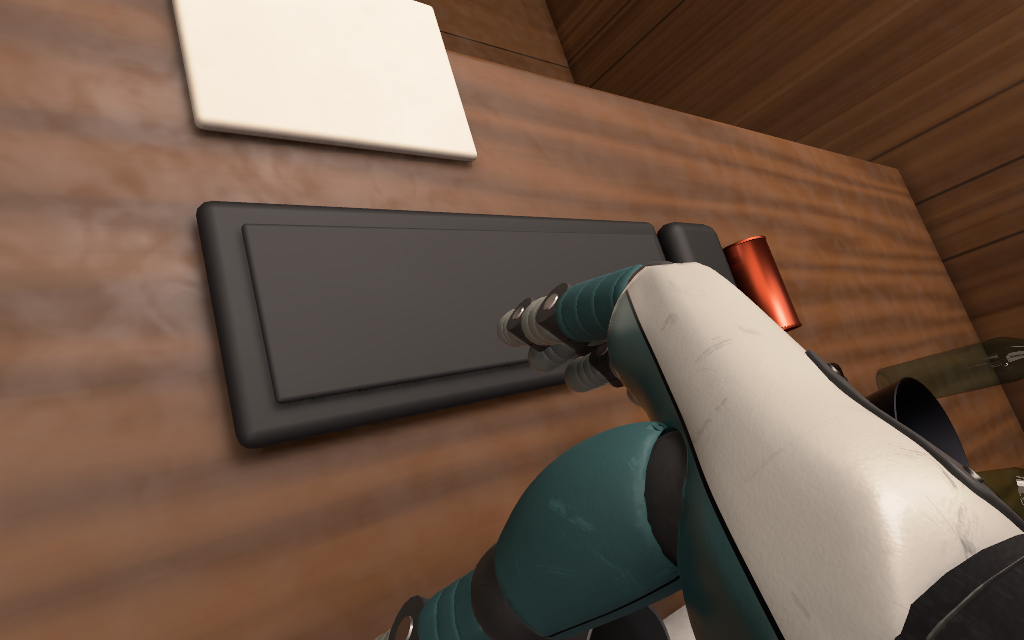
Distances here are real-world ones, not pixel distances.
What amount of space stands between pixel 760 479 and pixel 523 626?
2.37 inches

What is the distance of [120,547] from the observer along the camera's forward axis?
0.28 meters

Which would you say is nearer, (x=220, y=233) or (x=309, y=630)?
(x=309, y=630)

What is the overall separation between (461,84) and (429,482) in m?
0.36

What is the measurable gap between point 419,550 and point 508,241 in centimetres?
23.9

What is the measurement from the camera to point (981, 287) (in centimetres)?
125.7

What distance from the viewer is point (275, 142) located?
403mm

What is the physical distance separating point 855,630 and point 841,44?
1714 mm

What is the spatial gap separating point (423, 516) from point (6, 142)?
1.012ft

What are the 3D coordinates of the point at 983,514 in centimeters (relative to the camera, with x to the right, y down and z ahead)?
(5.7, 2.3, 7.0)

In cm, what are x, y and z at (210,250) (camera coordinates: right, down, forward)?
(-17.3, -4.0, 33.6)

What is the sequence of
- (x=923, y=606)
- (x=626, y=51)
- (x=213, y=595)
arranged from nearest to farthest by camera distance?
(x=923, y=606) < (x=213, y=595) < (x=626, y=51)

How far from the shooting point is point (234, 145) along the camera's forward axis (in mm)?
384

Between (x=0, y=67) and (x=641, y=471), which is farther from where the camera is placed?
(x=0, y=67)

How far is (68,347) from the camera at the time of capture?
29.3cm

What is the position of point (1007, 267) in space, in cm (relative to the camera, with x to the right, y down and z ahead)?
(103.2, -10.9, 122.2)

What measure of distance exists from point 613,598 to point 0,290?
32.9 centimetres

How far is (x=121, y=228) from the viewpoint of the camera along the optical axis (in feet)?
1.07

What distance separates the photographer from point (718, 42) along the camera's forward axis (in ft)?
5.46

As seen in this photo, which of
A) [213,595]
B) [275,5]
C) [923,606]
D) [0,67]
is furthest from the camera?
[275,5]

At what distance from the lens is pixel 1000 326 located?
123.8 cm

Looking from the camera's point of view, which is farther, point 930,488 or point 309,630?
point 309,630

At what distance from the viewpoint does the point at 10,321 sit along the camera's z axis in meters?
0.28
